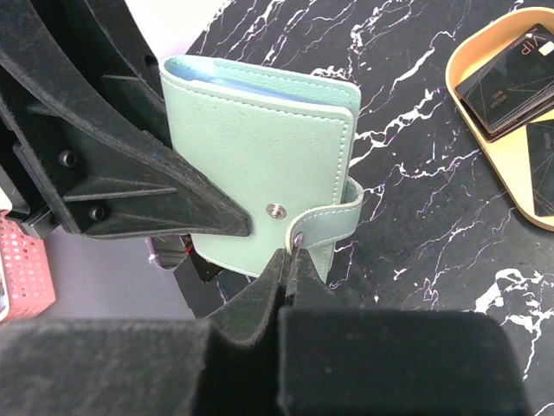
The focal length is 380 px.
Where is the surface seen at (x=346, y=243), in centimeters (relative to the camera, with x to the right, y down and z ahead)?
(7.6, 3.9, 40.3)

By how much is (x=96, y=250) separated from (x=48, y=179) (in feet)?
1.898

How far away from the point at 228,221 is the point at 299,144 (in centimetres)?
5.3

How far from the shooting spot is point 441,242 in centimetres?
34.5

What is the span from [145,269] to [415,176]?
429 millimetres

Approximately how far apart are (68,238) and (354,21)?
637mm

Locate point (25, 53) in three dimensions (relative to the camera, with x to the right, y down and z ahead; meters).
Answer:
(-0.083, -0.052, 0.132)

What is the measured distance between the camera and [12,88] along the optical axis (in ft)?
0.459

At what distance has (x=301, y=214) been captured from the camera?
0.149 metres

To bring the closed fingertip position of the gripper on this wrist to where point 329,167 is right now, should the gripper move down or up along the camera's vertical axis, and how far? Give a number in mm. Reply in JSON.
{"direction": "up", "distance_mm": 34}

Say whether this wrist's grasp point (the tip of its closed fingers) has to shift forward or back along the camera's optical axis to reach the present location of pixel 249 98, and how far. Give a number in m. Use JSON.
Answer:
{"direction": "back", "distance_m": 0.019}

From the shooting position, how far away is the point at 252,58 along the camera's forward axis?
54.7 centimetres

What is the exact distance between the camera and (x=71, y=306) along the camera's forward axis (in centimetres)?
70.2

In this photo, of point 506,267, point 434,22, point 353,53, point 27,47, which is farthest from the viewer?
point 353,53

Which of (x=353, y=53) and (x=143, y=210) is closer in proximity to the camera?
(x=143, y=210)

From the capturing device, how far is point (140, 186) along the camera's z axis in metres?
0.169

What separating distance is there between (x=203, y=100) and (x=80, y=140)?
0.202 feet

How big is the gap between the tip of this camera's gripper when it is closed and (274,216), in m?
0.021

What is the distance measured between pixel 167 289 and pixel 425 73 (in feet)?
1.459

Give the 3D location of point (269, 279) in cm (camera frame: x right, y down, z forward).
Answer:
(-0.2, 2.0, 10.7)

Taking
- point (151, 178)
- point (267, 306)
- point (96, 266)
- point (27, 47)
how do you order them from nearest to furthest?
point (267, 306) < point (27, 47) < point (151, 178) < point (96, 266)

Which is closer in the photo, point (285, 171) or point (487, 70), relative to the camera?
point (285, 171)

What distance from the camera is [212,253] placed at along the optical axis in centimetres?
19.8

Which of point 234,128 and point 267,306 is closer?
point 267,306

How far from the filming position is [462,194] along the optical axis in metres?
0.341

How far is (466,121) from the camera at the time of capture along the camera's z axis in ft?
1.130

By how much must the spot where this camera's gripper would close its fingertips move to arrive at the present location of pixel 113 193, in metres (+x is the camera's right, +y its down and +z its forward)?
(-0.075, -0.025, 0.019)
